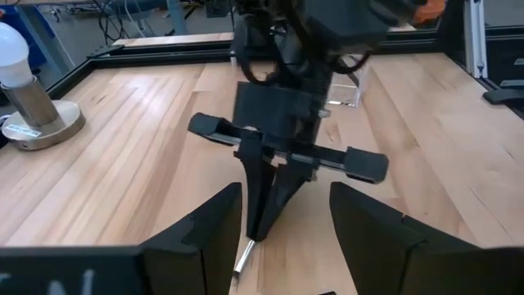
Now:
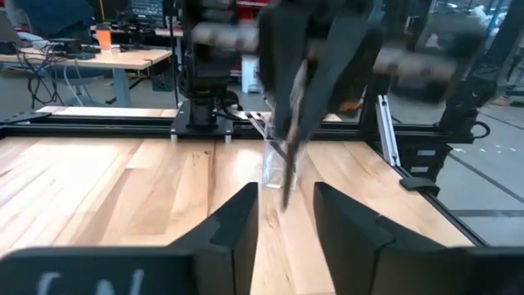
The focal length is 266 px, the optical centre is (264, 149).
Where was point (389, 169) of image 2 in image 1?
[471, 82]
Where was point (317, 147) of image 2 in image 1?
[383, 62]
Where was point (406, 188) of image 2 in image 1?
[491, 101]
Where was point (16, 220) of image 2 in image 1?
[117, 135]
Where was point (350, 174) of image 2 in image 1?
[421, 89]
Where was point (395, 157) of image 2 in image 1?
[481, 68]
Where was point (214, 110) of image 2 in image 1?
[272, 28]
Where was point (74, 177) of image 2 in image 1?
[153, 100]
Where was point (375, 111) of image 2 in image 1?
[462, 13]
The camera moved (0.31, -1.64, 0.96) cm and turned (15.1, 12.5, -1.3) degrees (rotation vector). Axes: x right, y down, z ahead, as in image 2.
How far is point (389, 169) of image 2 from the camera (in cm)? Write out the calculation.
In image 1: (471, 82)
Lens distortion: small
Corrected for the turn = (471, 82) rotated by (-15.1, -12.5, 1.3) degrees = (387, 161)
Disparity in y = 161 − 169 = -8 px, too small to triangulate
Depth ≈ 49.6 cm
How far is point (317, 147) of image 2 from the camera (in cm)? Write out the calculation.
In image 1: (383, 62)
Lens distortion: small
Corrected for the turn = (383, 62) rotated by (-15.1, -12.5, 1.3) degrees = (316, 140)
Disparity in y = 140 − 147 = -7 px, too small to triangulate
Depth ≈ 55.6 cm
